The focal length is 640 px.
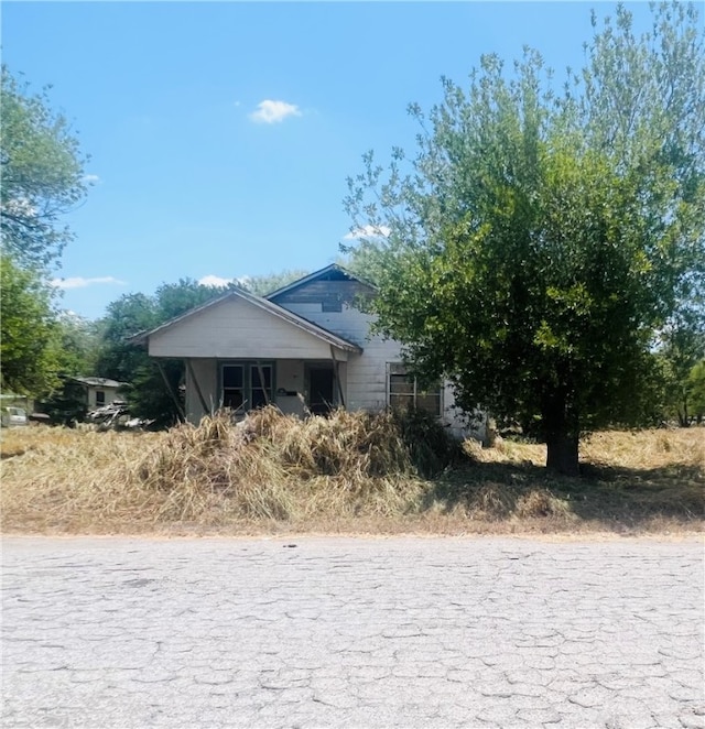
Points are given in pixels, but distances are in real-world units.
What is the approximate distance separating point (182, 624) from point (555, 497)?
6.48 m

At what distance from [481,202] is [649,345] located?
366 centimetres

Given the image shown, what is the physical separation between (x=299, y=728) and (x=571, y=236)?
27.1 feet

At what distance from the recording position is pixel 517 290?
33.1 ft

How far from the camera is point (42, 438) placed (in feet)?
52.4

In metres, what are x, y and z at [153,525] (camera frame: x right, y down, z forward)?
(-2.65, 2.15, 8.58)

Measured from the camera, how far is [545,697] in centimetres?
356

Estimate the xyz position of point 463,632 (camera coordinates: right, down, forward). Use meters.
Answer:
(0.77, 1.87, 4.49)

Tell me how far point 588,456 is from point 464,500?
6.97m

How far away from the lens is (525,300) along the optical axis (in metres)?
10.0

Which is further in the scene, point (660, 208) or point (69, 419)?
point (69, 419)

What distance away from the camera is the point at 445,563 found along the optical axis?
6422 millimetres

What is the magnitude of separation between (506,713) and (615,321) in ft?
24.3

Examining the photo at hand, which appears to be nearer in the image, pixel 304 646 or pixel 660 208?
pixel 304 646

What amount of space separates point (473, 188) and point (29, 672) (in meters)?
9.55

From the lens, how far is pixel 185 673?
390 centimetres

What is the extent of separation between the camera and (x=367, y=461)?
10414mm

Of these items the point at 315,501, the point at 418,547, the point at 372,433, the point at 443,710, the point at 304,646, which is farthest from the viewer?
the point at 372,433

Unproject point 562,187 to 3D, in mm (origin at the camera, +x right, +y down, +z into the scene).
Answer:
(3106, -2617, 9531)

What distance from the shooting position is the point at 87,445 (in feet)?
39.0

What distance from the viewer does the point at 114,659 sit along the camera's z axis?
4.12m

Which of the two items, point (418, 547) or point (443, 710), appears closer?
point (443, 710)

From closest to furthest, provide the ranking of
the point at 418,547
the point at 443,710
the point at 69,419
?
1. the point at 443,710
2. the point at 418,547
3. the point at 69,419
